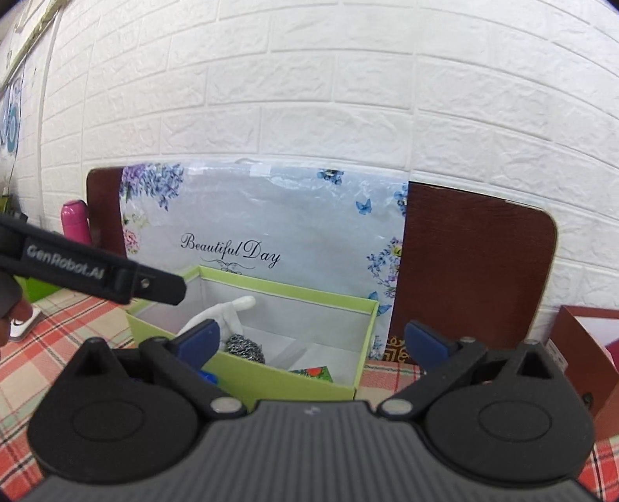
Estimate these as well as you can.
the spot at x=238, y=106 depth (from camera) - 14.7 in.
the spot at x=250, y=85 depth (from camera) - 14.2 in.
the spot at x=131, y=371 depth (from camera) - 3.0 in.
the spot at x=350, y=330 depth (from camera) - 14.9 in.
